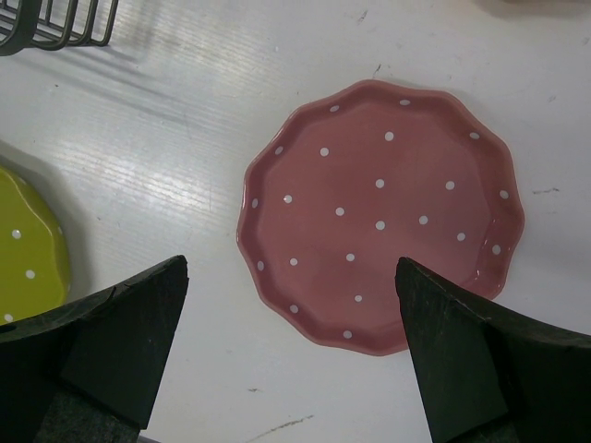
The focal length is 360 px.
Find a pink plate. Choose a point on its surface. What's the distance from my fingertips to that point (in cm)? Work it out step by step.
Where the fingertips would meet: at (289, 264), depth ≈ 14.9 cm
Pink plate: at (382, 173), depth ≈ 25.8 cm
Forward = object depth - fingertip depth = 25.8 - 14.9 = 10.9 cm
Right of the fingertips ≈ 6.2 cm
Down from the fingertips ≈ -5.1 cm
Distance = √(forward² + right² + down²) = √(10.9² + 6.2² + (-5.1)²) = 13.5 cm
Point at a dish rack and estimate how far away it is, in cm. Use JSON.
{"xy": [50, 25], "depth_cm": 24.7}
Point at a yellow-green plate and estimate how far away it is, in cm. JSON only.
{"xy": [33, 251], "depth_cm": 28.9}
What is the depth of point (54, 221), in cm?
28.2
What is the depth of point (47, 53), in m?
0.259
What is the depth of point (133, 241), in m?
0.292
